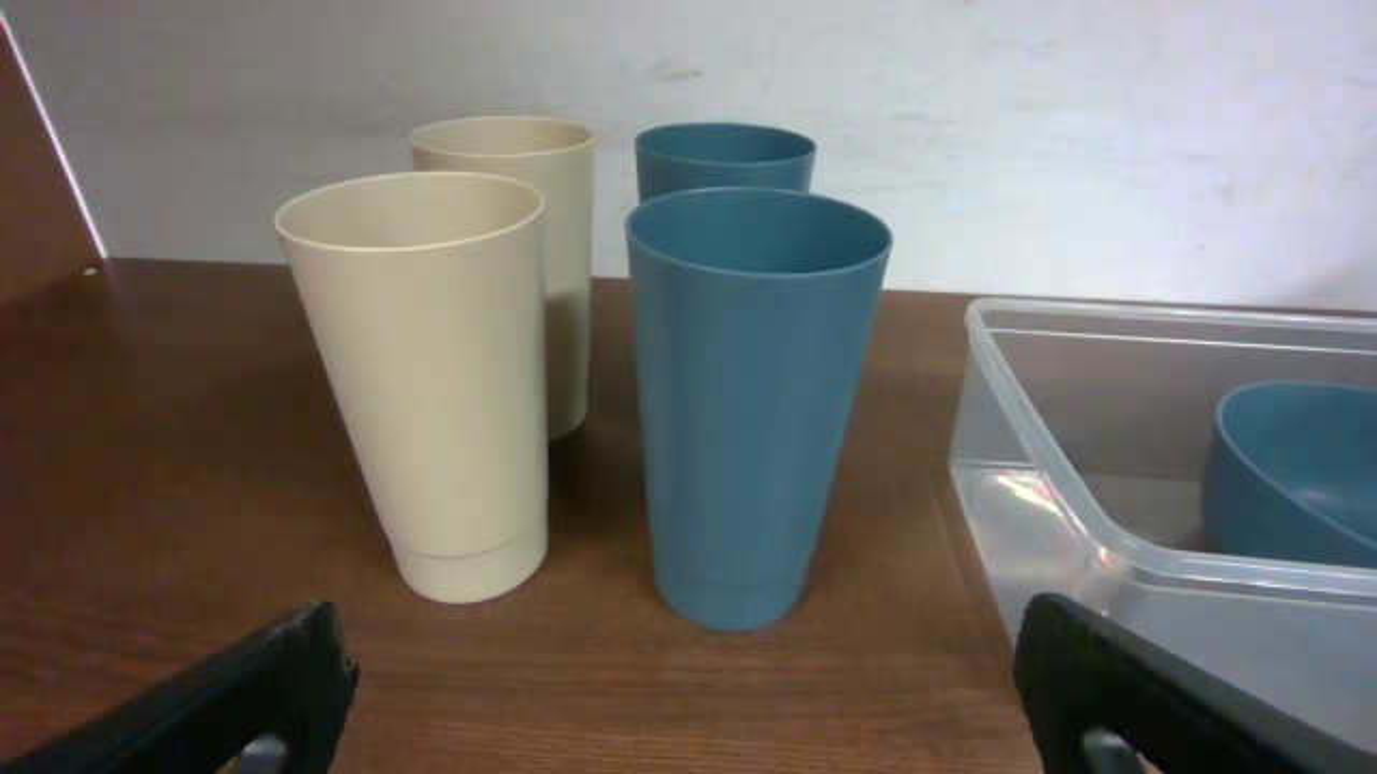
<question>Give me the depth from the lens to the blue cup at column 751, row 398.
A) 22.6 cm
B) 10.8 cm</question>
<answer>A</answer>
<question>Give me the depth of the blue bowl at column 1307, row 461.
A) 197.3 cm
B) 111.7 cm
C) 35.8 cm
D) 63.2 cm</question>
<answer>C</answer>
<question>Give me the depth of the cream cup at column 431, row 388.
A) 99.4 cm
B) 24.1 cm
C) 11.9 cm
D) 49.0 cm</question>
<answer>B</answer>
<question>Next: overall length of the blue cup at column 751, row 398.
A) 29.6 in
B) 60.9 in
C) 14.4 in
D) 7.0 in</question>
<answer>D</answer>
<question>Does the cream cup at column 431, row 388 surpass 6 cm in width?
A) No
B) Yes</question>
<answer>B</answer>
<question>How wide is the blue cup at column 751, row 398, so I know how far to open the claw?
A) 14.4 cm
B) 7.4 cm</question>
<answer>B</answer>
